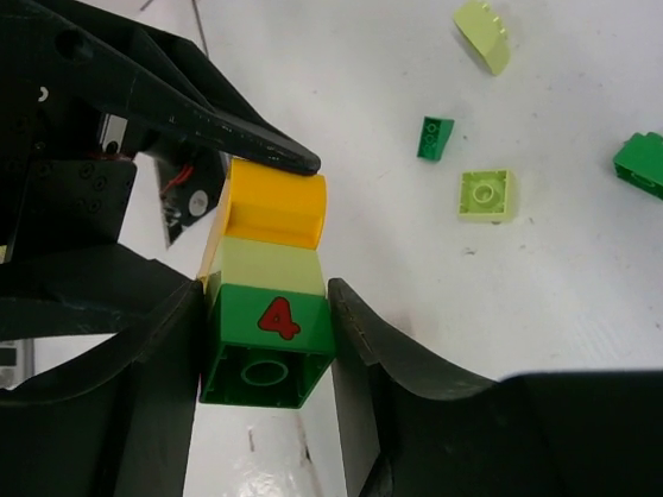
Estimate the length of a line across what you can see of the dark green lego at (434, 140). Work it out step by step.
True size ~ 3.0 cm
Opposite edges: (431, 159), (439, 119)
Size in the image = sqrt((439 - 431)**2 + (159 - 119)**2) = 41 px
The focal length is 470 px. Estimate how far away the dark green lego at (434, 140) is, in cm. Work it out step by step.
Depth = focal length * true size / size in the image = 470 * 3.0 / 41 = 34.4 cm
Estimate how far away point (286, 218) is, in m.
0.15
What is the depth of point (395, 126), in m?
0.40
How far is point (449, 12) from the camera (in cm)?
38.4
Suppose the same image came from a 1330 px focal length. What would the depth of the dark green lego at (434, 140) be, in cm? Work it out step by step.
Depth = focal length * true size / size in the image = 1330 * 3.0 / 41 = 97.3 cm
